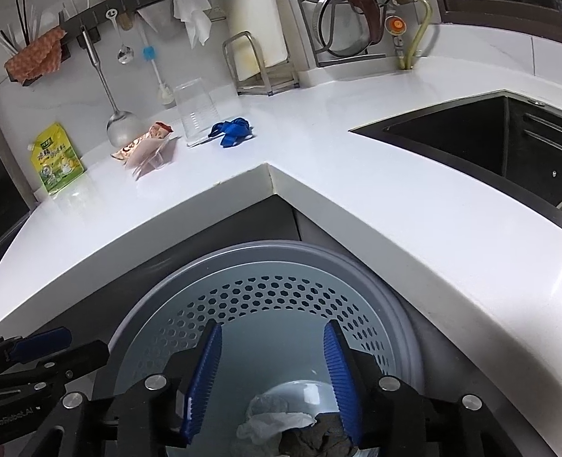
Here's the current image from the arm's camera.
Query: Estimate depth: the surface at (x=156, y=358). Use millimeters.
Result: 260
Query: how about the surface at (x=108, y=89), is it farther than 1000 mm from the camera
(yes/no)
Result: no
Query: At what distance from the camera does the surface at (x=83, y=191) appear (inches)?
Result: 17.6
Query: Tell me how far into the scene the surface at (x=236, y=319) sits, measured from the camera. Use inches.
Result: 12.6
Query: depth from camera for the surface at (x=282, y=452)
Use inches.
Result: 10.9
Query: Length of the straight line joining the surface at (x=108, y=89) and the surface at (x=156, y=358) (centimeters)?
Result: 64.2
